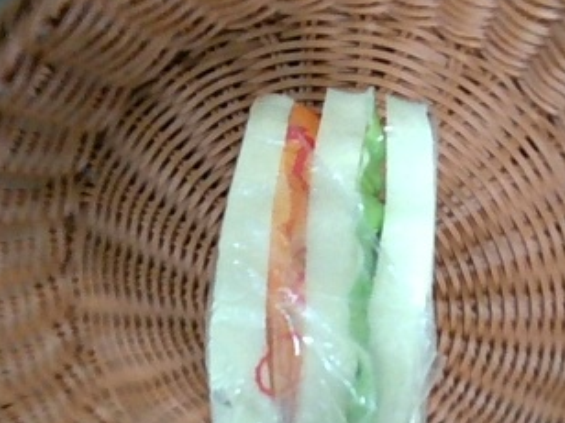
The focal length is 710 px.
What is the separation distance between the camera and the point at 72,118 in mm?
275

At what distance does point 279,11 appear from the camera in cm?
26.1

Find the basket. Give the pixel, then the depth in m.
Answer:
(516, 226), 0.256 m

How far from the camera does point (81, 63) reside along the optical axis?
26.0 centimetres

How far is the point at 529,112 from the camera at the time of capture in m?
0.252

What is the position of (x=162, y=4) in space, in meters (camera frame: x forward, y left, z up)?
(0.251, 0.039, 0.068)

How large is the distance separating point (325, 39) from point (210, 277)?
0.329 feet

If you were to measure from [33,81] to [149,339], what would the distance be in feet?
0.353

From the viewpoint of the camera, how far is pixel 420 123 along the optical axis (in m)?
0.157

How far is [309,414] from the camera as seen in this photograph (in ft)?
0.438

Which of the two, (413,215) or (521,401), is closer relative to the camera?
(413,215)

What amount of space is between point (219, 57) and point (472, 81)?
93 millimetres

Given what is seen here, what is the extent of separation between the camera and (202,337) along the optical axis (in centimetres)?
28.6

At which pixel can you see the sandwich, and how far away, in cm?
[327, 381], 13.5 cm

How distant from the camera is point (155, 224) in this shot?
0.287 metres

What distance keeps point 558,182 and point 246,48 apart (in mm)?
124

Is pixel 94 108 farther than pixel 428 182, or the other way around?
pixel 94 108

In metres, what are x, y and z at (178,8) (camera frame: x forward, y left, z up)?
(0.254, 0.034, 0.068)

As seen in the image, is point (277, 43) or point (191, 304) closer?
point (277, 43)
